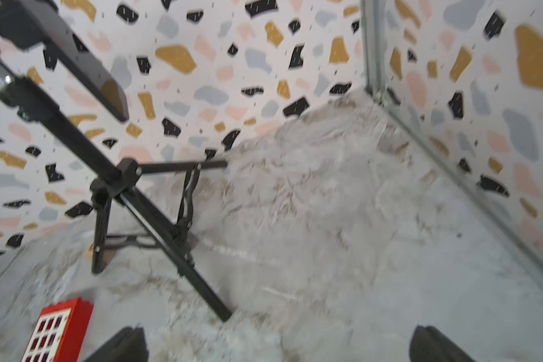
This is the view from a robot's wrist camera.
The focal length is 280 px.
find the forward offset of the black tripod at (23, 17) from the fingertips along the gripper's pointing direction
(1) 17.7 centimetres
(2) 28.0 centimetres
(1) 17.7 centimetres
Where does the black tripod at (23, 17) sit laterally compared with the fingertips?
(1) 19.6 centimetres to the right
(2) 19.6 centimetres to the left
(2) 19.6 centimetres to the left
